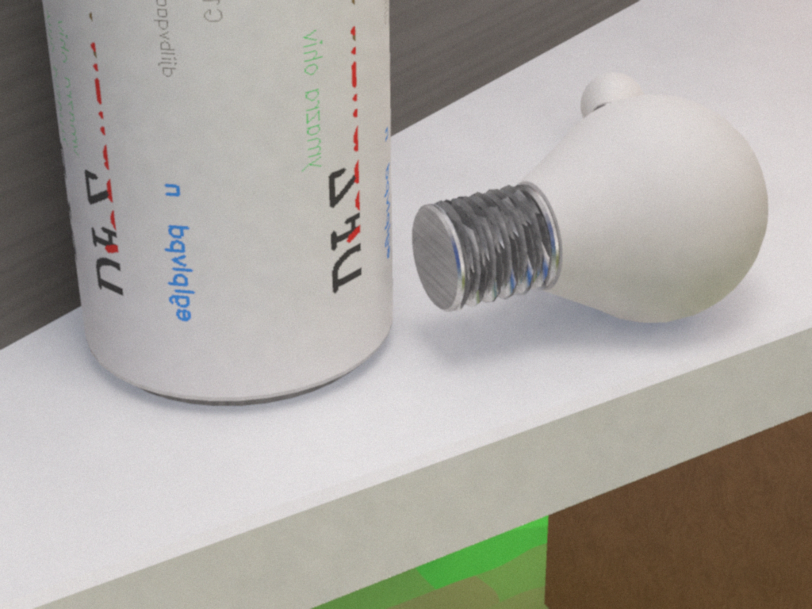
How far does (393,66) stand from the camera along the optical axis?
46.9 cm

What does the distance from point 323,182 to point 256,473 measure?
0.063 m

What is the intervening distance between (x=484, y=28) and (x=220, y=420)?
213mm

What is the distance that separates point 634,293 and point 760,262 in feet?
0.215

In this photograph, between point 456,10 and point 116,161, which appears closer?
point 116,161

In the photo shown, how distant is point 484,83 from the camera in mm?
516

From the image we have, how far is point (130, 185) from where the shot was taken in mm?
319

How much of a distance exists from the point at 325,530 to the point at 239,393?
0.039 metres

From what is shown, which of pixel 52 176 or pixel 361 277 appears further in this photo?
pixel 52 176

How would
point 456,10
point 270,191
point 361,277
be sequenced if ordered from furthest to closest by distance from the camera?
point 456,10 > point 361,277 > point 270,191

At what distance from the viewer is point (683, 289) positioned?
0.351 meters

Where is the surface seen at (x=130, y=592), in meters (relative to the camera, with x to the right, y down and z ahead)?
(-0.054, 0.056, 0.300)

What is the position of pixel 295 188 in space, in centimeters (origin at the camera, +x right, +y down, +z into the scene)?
(-2.3, -2.4, 32.0)

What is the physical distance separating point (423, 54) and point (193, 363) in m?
0.178

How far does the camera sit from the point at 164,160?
313 mm

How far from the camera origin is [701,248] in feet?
1.135

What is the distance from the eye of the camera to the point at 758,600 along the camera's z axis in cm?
113.2

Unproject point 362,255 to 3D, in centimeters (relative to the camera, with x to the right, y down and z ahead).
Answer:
(-1.0, -1.1, 34.1)

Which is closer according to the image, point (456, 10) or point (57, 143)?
point (57, 143)

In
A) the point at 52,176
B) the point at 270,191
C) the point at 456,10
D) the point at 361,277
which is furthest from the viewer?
the point at 456,10

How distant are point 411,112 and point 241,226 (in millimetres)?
174

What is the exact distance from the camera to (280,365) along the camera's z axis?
1.110 ft

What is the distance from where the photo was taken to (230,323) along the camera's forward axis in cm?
33.1
